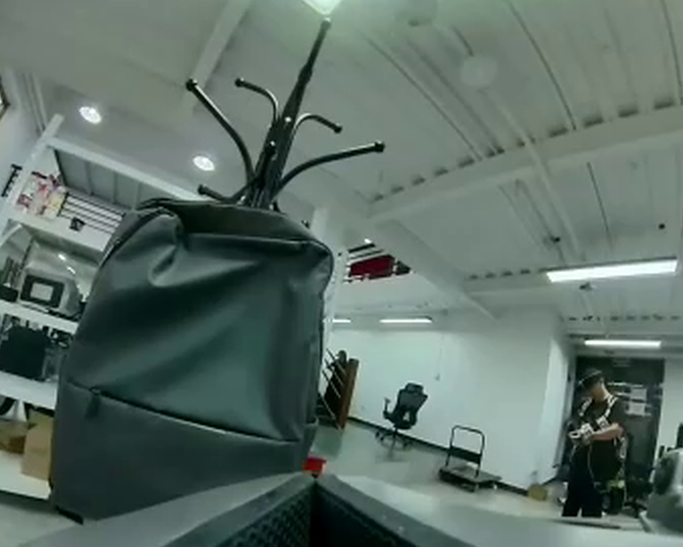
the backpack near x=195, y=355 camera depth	292mm
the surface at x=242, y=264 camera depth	359mm
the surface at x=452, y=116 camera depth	1966mm
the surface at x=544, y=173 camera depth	1870mm
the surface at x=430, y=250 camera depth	3745mm
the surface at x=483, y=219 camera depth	2933mm
